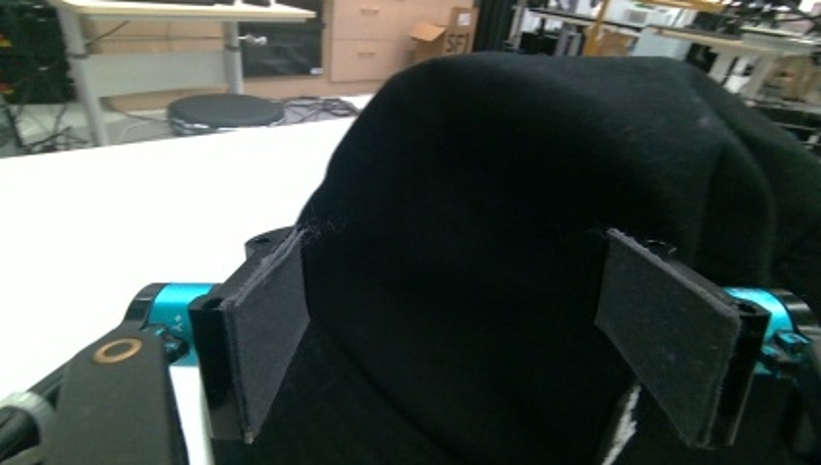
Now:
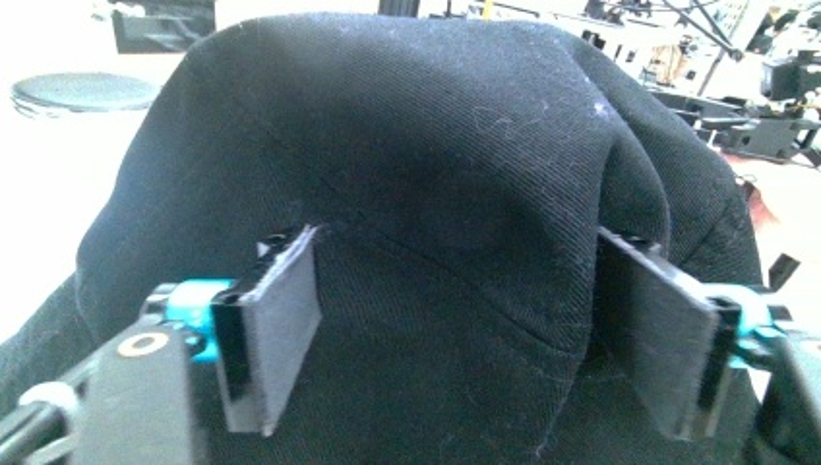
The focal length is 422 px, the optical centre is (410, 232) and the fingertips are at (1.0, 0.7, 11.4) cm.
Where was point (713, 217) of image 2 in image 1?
[815, 217]
